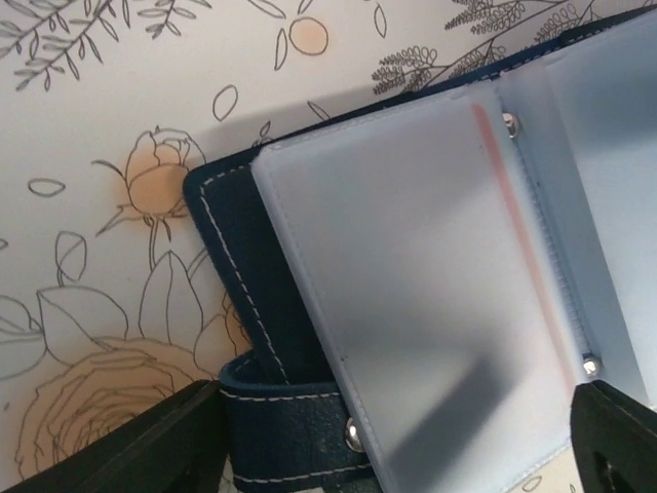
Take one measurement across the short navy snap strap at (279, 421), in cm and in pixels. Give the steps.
True size ≈ 2.4 cm
Opposite edges: (229, 430), (346, 411)
Apparent size = √((346 - 229)² + (430 - 411)²) = 119 px
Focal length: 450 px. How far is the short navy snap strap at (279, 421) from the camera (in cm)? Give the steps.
Distance = focal length · true size / apparent size = 450 · 2.4 / 119 = 9.1 cm
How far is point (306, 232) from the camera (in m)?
0.090
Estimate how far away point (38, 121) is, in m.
0.088
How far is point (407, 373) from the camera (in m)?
0.097
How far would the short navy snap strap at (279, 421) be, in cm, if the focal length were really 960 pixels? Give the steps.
Distance = focal length · true size / apparent size = 960 · 2.4 / 119 = 19.4 cm
